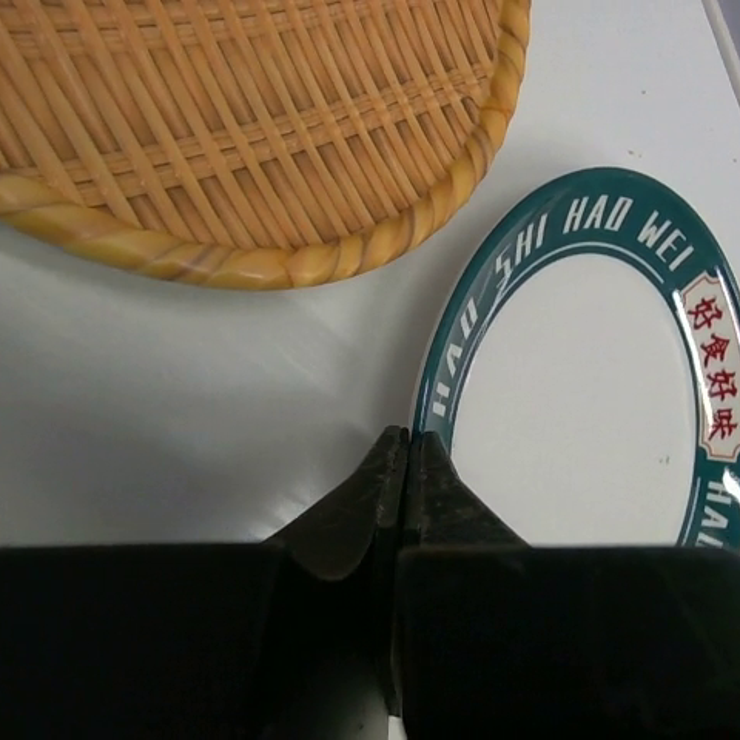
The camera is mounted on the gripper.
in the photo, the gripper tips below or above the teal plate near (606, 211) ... below
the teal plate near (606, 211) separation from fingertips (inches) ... 4.8
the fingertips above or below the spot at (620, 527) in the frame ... above
